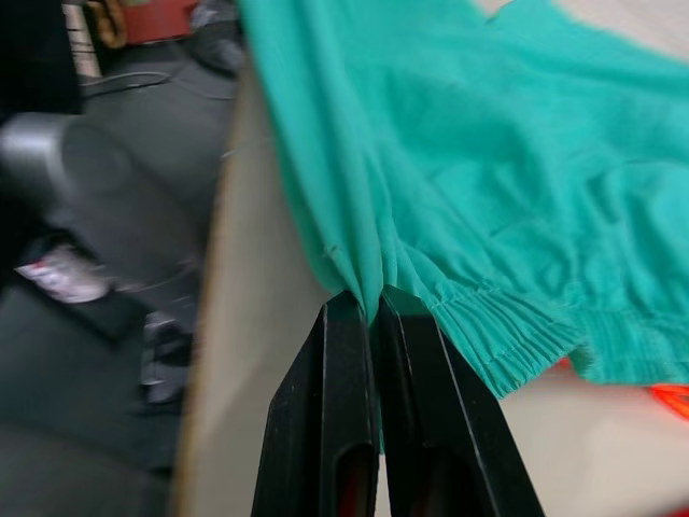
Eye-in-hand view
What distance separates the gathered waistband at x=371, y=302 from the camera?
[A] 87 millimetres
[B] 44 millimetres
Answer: A
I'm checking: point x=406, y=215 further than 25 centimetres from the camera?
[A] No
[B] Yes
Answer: A
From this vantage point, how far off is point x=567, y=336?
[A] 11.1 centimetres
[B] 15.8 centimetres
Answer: A
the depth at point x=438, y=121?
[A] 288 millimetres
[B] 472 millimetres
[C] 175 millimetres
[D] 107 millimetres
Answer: C
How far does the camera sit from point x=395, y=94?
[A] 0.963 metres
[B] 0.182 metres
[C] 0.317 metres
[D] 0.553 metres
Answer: B
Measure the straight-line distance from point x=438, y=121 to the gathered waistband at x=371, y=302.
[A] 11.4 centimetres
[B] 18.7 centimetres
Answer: A
